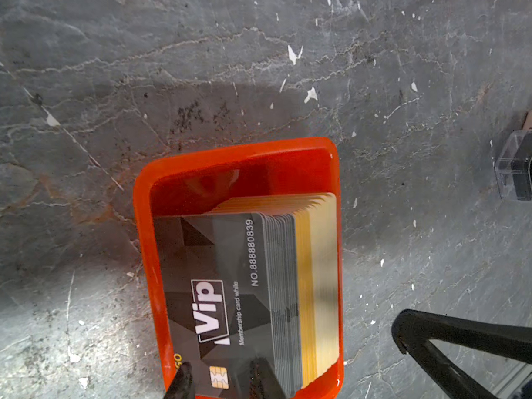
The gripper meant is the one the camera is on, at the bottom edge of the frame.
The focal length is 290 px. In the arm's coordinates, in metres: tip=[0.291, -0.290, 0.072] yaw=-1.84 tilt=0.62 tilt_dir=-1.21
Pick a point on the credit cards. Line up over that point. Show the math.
Credit cards: pixel (214, 283)
Going straight down, the gripper lands at: (169, 320)
Error right in the image ≈ 0.016 m
Error up in the image ≈ 0.018 m
Image right, in the arm's axes = (cos(yaw), sin(yaw)) = (cos(-1.84), sin(-1.84)) = (-0.266, -0.964)
Image up, in the arm's axes = (-sin(yaw), cos(yaw)) = (0.964, -0.266)
Move = error right * image right + error up * image up = 0.016 * (-0.266, -0.964) + 0.018 * (0.964, -0.266) = (0.013, -0.020) m
New position = tip + move = (0.291, -0.290) + (0.013, -0.020) = (0.304, -0.310) m
Distance to move = sqrt(0.013^2 + (-0.020)^2) = 0.024 m
Lined up to begin with (within 0.02 m)? 0.024 >= 0.02, so no
